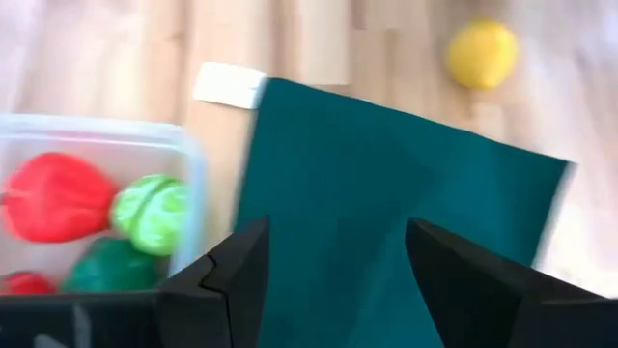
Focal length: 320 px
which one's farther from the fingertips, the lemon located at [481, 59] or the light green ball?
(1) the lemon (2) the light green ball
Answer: 1
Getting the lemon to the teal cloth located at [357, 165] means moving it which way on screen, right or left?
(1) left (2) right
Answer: 1
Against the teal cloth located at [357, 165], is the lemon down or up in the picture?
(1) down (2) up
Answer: 2
